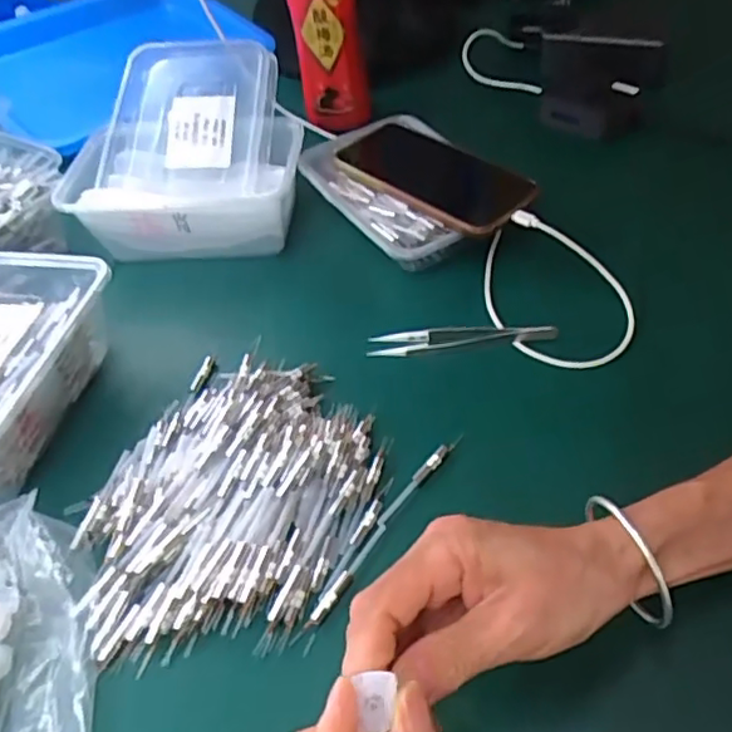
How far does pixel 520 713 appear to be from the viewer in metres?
0.350

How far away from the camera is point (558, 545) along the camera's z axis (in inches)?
11.43

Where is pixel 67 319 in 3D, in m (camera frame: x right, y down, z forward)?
(-0.179, -0.030, 0.462)

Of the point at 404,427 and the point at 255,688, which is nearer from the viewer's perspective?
the point at 255,688

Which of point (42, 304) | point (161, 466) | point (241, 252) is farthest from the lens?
point (241, 252)

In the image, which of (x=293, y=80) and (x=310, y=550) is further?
(x=293, y=80)

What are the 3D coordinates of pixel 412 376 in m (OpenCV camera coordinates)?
(0.032, 0.006, 0.471)

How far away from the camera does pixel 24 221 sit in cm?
56.4

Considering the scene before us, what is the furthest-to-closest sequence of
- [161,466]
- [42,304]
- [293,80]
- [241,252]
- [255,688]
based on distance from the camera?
[293,80] > [241,252] > [42,304] > [161,466] > [255,688]

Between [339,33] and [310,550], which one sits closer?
[310,550]

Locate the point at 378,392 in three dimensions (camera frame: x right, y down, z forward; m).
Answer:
(0.010, 0.016, 0.464)

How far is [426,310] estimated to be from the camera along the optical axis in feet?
1.808

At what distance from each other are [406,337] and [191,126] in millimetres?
260

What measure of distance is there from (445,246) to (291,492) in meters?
0.223

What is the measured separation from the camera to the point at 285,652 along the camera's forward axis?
1.202ft

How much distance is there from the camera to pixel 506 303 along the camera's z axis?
51.0cm

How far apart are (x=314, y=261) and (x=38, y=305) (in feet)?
0.673

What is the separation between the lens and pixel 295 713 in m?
0.361

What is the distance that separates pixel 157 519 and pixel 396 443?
0.135 metres

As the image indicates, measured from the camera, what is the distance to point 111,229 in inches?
22.00

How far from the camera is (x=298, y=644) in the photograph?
36.8 centimetres

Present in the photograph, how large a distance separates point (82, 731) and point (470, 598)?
0.191 m

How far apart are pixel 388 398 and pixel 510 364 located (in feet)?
0.274
